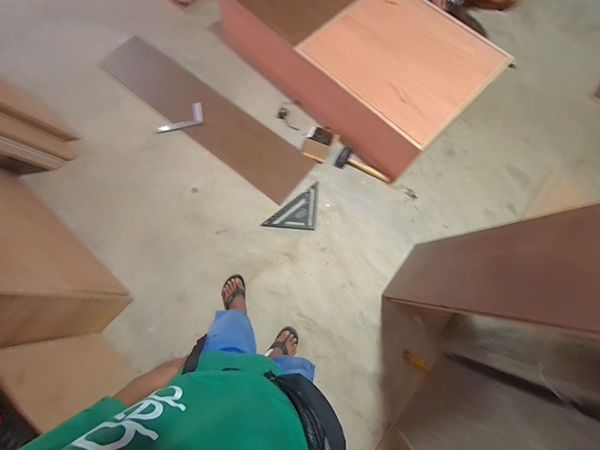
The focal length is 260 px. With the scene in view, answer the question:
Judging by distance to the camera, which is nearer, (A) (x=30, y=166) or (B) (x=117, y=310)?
(B) (x=117, y=310)

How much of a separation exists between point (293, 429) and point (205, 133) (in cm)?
168.1

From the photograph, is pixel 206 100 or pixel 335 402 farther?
pixel 206 100

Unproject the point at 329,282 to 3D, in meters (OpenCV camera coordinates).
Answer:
(0.156, 0.309, 1.390)

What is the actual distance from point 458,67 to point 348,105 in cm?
76.5

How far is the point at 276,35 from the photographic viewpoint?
6.284 ft

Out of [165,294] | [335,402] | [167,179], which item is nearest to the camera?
[335,402]

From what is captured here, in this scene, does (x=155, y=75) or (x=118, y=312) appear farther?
(x=155, y=75)

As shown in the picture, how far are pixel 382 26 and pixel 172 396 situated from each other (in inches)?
72.00

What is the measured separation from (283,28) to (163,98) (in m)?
1.064

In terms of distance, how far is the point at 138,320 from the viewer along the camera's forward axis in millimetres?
1327

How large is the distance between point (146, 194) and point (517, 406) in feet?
6.303

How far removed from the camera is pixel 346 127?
6.583ft

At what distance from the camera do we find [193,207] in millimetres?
1503

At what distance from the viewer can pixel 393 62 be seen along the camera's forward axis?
139.8cm

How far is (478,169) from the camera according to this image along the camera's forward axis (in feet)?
5.567

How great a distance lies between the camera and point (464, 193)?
1548mm

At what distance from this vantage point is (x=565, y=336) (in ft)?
2.342

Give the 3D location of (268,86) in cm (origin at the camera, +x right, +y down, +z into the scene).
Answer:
(-23.9, -104.5, 195.3)

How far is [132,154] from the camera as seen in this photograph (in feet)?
5.348

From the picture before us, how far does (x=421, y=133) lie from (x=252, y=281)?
1.132 metres

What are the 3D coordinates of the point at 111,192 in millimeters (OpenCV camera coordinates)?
(-1109, -192, 1527)

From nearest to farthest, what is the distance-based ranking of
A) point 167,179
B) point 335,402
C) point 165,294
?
point 335,402
point 165,294
point 167,179
